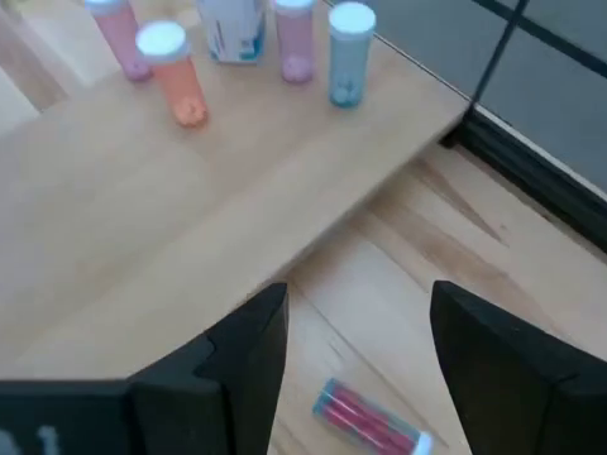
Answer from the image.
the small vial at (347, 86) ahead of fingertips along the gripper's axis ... 0.19 m
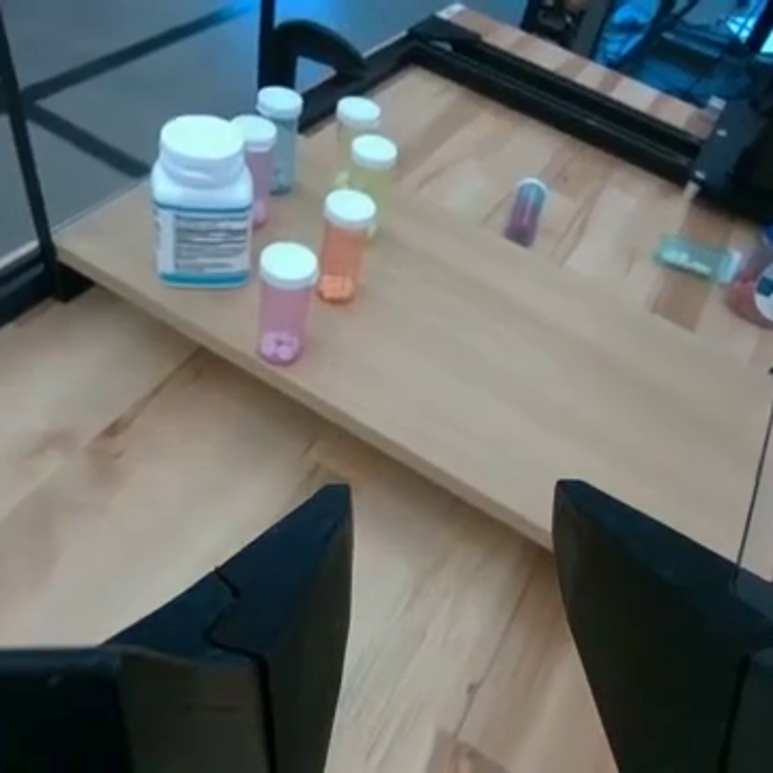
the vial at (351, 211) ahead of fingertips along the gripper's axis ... 0.27 m
